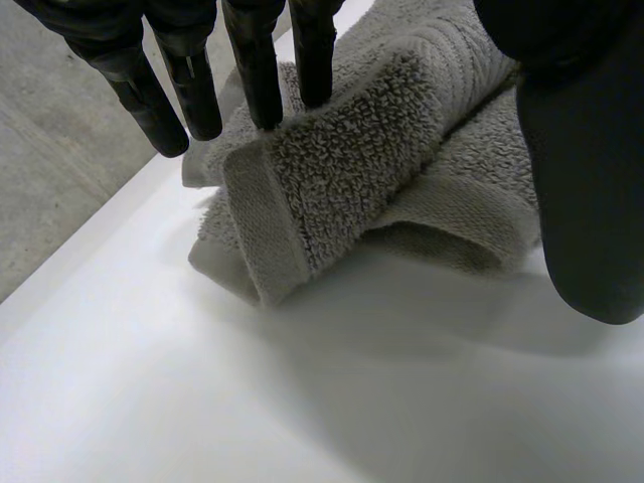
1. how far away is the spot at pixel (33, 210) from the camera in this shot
48.1cm
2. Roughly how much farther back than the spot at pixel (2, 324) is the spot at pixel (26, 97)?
7.8cm
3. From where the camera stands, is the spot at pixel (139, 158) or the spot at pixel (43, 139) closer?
The spot at pixel (43, 139)
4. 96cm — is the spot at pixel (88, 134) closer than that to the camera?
Yes
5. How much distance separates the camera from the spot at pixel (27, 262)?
48.1cm
